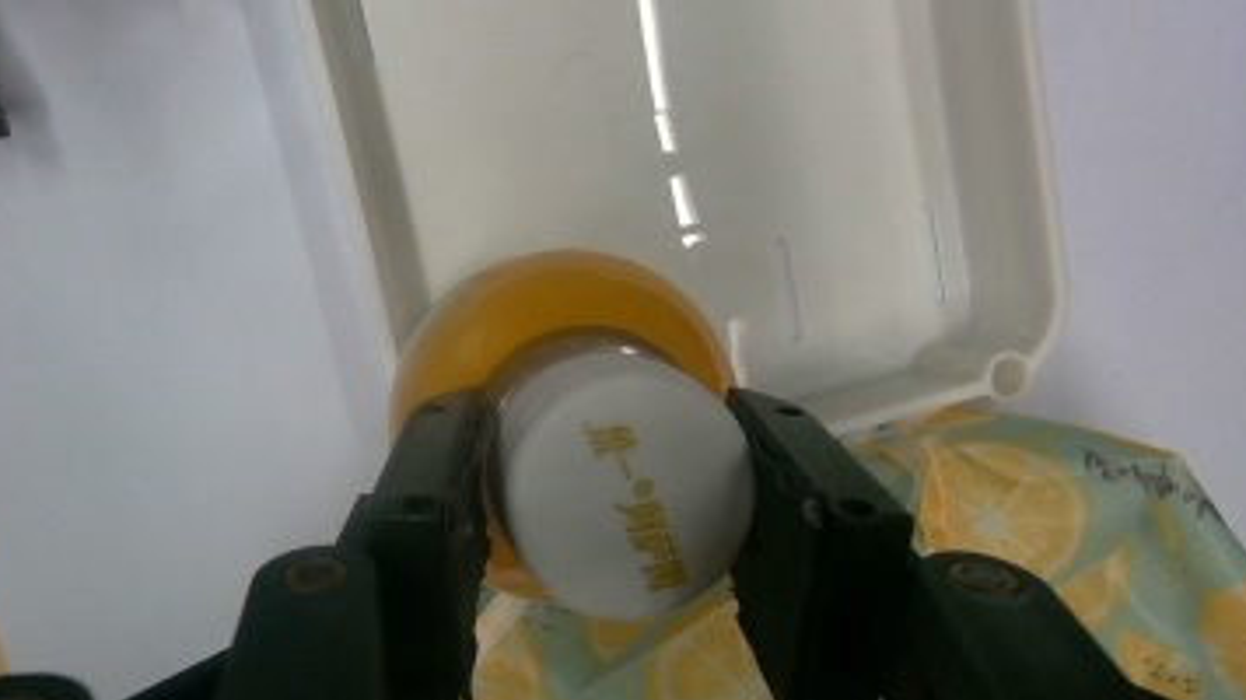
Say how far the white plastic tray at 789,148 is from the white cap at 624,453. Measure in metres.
Somewhere around 0.201 metres.
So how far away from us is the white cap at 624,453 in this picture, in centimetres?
It's about 8.9 centimetres away.
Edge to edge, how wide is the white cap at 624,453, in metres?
I'd estimate 0.030 metres.
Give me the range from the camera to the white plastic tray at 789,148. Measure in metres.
That's 0.250 metres.
